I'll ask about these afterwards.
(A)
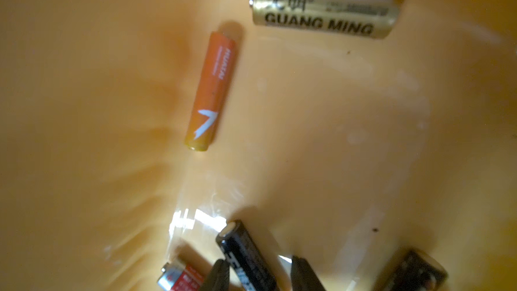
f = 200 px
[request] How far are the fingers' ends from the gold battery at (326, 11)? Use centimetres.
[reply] about 10.3 cm
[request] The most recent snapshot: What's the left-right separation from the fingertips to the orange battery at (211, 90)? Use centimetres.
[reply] 1.8 cm left
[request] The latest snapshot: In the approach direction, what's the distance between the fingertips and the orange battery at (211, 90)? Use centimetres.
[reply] about 1.6 cm
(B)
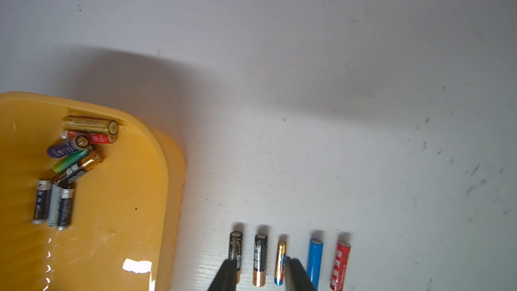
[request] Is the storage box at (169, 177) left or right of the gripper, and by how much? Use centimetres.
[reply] 6.7 cm left
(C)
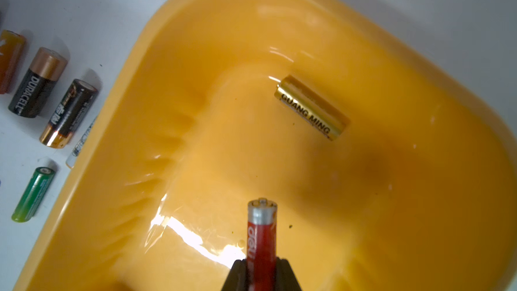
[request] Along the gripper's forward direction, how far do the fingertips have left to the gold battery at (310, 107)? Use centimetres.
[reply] about 5.8 cm
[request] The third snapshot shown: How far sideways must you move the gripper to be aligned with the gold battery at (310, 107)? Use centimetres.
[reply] 3.2 cm right
